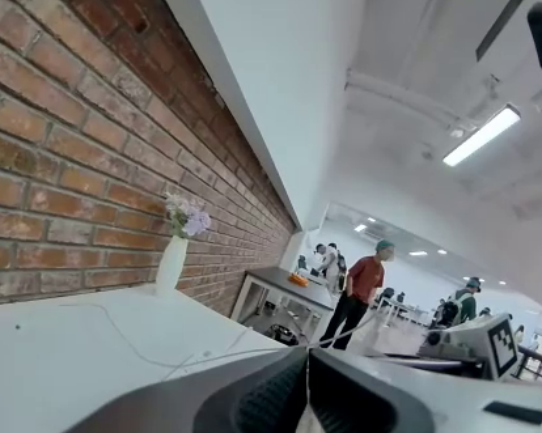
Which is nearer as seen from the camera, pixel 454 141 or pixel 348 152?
pixel 454 141

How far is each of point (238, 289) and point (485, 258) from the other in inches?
174.47

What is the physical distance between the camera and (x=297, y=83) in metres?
0.878

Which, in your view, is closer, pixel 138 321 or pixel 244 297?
pixel 138 321

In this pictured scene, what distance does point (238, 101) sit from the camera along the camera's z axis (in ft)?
2.073

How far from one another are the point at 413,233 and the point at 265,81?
341.4 centimetres

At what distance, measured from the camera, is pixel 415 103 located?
155.9 centimetres

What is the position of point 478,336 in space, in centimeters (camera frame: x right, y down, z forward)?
(20.3, 11.3, 10.6)

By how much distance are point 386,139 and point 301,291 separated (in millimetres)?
2572

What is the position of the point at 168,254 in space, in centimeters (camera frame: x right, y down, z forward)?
(-33.3, 11.3, 61.2)

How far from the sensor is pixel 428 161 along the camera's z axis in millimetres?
2452

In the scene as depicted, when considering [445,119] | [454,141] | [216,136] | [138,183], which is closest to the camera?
[138,183]

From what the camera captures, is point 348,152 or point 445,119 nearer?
point 445,119

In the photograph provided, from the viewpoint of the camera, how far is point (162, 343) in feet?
1.292

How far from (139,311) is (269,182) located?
116.2 centimetres

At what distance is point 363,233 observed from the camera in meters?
3.973

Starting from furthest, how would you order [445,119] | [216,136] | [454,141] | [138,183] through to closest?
[454,141]
[445,119]
[216,136]
[138,183]

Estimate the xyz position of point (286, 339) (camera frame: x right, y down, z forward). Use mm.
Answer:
(129, 1339, 1896)

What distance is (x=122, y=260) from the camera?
0.537 meters

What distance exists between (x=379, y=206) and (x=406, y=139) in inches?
46.27

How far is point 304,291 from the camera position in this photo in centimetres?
175.7

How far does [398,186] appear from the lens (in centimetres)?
297.2

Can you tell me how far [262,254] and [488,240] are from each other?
4.217 m
